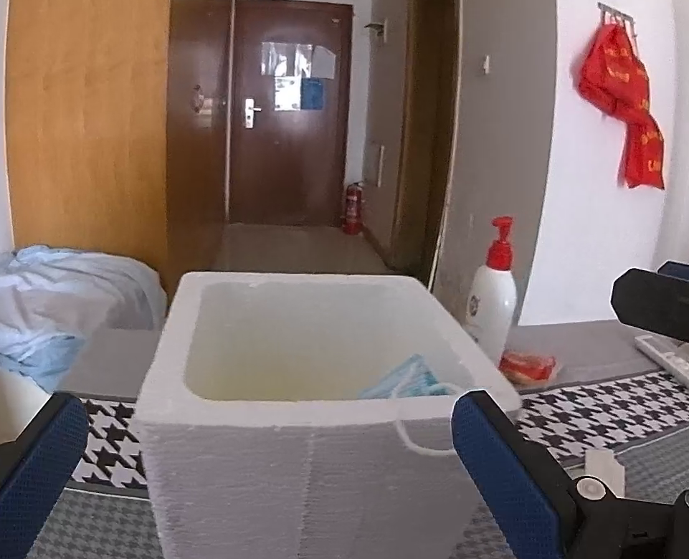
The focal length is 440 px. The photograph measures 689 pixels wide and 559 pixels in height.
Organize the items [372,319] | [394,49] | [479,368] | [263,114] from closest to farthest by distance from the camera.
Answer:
[479,368] < [372,319] < [394,49] < [263,114]

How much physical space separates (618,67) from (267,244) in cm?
275.1

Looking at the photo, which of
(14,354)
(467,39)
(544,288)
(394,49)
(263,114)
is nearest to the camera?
(14,354)

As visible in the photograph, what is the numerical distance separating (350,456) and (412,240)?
114.34 inches

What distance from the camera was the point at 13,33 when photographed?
0.975 m

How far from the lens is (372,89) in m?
3.530

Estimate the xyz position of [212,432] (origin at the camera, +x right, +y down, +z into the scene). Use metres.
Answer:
(-0.051, 0.062, 0.165)

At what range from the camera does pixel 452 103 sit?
2.137 m

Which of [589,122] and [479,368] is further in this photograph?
[589,122]

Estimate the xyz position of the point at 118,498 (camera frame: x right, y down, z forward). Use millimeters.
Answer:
(-170, 176, 284)

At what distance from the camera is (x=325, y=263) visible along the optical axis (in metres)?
3.120

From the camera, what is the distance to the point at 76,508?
0.261m

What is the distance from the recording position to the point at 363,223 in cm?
389.4

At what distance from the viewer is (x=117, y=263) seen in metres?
1.263

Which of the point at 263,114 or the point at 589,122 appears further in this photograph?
the point at 263,114

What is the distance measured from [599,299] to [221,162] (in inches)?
101.31

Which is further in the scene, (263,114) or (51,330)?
(263,114)

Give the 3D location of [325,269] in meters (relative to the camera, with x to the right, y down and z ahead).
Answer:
(-0.127, -0.070, 3.017)

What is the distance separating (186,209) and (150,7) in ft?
2.775

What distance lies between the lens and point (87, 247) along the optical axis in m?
1.308

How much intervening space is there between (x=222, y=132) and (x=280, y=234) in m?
0.990

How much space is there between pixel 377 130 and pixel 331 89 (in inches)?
23.73

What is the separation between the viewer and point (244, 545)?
197 millimetres
